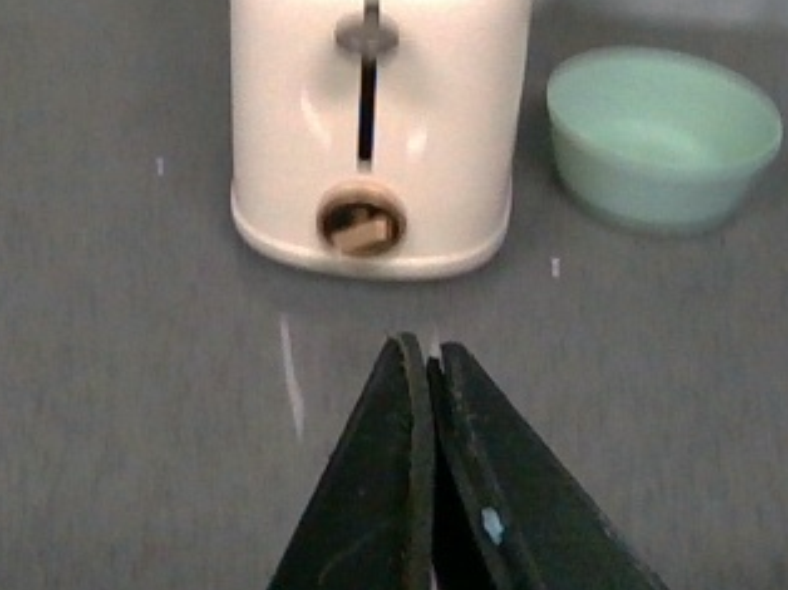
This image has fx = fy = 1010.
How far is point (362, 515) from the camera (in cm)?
7.2
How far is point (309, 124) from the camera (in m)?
0.416
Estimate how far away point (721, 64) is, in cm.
67.1
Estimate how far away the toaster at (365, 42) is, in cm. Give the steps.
Actual span ≈ 12.0 cm
Edges: (232, 42), (525, 42)
Apparent span = 525 - 232 = 293 px
Depth = focal length × actual span / apparent span = 1010 × 12.0 / 293 = 41.4 cm
